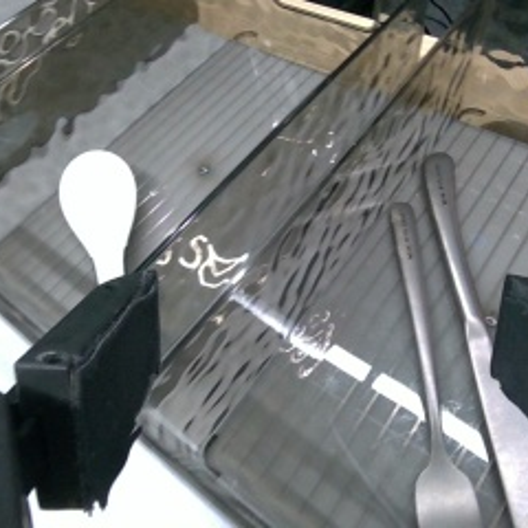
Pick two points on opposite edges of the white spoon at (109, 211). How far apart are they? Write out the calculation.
Actual size ≈ 3.9 cm
Edges: (68, 225), (135, 203)
Size in pixels = √((135 - 68)² + (225 - 203)²) = 71 px
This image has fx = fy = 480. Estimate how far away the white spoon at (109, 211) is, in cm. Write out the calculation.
Distance from the camera = focal length · actual size / size in pixels = 480 · 3.9 / 71 = 26.4 cm
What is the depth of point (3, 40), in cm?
27.3
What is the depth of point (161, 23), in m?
0.35
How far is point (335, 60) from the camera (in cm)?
32.3
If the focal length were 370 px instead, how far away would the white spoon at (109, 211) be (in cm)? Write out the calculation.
Distance from the camera = focal length · actual size / size in pixels = 370 · 3.9 / 71 = 20.3 cm
